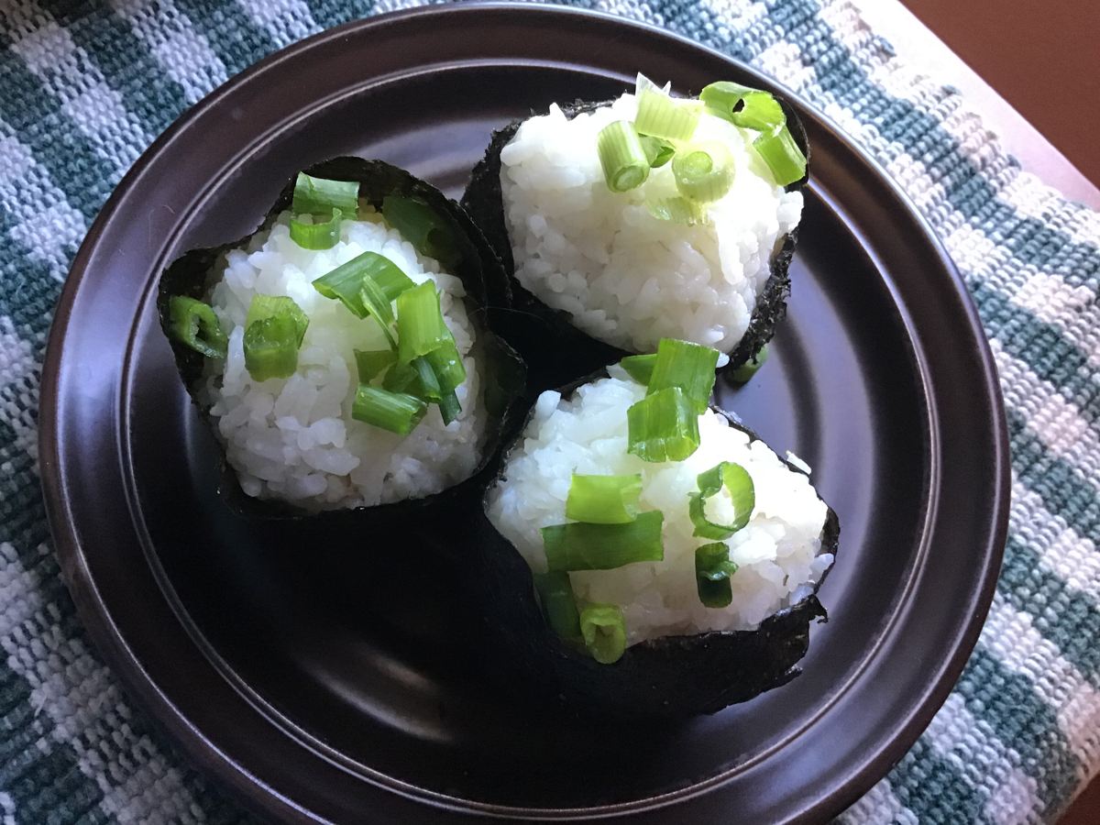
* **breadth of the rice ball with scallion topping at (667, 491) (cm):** 6.5
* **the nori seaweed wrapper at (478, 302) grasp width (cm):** 7.5
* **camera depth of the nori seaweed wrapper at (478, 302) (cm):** 31.6
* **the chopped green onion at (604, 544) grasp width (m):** 0.008
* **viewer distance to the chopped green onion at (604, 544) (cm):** 28.1
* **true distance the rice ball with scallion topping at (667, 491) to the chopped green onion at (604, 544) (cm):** 1.7
